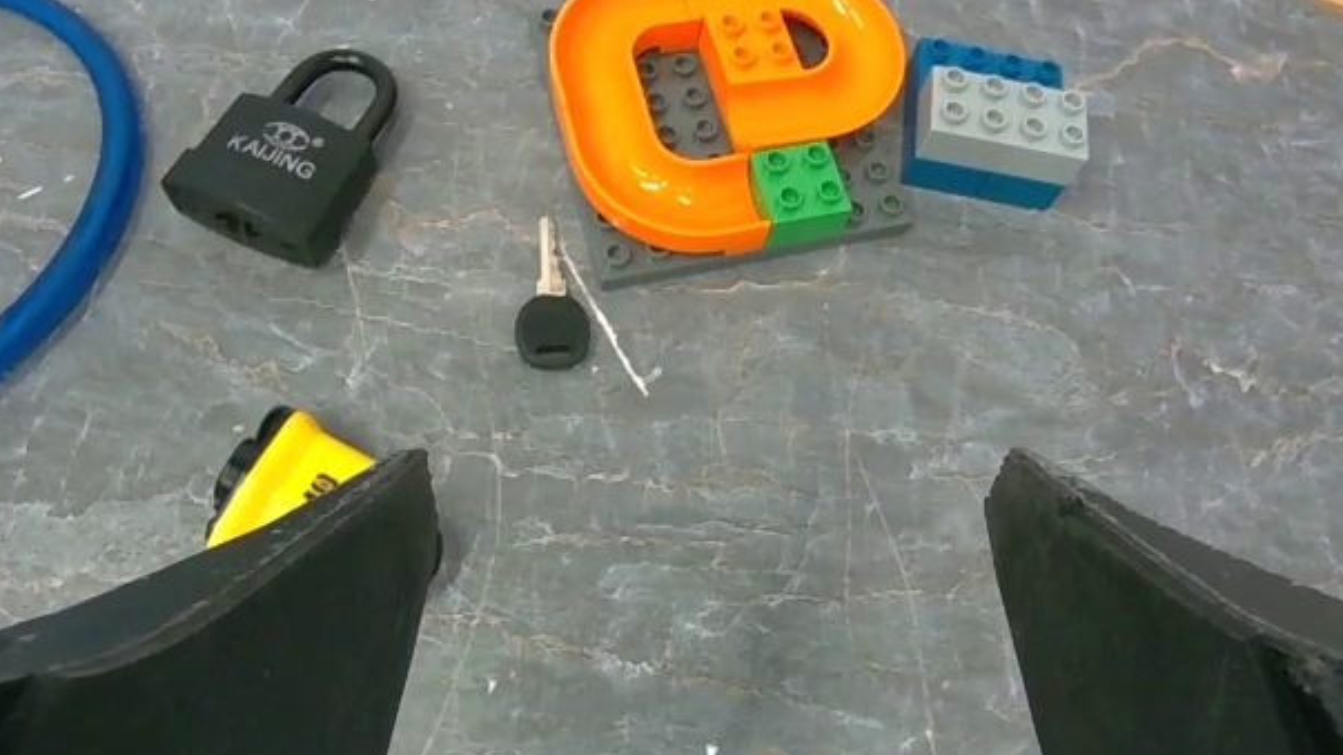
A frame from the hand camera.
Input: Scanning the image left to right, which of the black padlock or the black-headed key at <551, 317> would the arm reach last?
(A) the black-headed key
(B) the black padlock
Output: A
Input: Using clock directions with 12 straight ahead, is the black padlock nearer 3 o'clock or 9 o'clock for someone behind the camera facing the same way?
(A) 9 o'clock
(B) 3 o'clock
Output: A
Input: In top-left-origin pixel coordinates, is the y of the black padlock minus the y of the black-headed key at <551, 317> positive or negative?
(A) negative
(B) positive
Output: A
